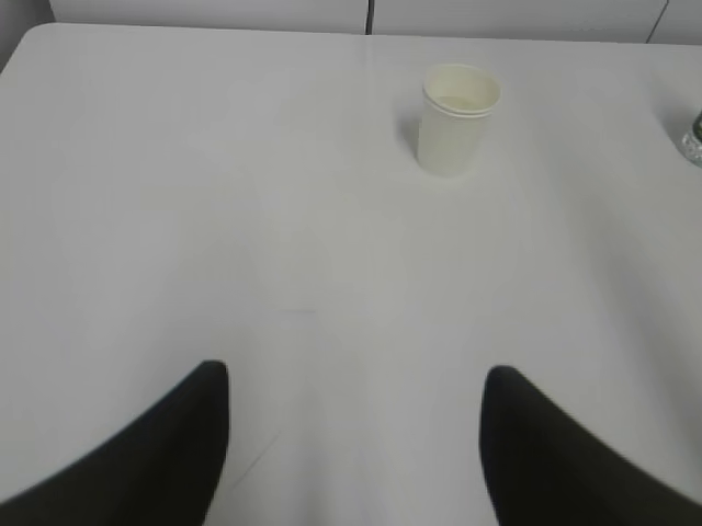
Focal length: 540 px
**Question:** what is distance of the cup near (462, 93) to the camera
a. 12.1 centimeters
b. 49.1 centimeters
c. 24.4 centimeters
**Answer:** b.

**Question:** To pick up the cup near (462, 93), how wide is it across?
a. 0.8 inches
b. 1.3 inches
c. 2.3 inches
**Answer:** c.

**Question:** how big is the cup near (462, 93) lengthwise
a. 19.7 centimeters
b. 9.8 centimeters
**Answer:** b.

